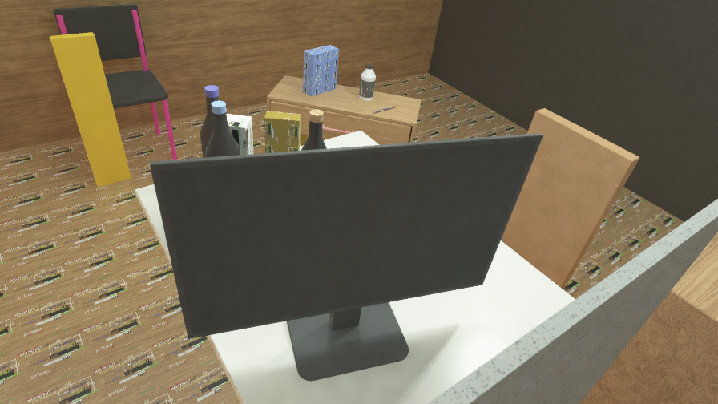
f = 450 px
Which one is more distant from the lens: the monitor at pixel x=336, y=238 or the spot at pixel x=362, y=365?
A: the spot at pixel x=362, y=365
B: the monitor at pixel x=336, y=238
A: the spot at pixel x=362, y=365
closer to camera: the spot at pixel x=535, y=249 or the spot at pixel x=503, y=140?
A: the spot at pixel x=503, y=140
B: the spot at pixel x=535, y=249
A: the spot at pixel x=503, y=140
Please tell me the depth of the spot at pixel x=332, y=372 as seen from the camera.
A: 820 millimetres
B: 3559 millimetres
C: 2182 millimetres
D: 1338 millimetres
A: 820 millimetres
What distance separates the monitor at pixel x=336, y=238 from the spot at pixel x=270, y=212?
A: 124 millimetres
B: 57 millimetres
A: 124 millimetres
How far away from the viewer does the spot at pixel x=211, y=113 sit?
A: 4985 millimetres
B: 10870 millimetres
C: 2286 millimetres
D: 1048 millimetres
D: 1048 millimetres
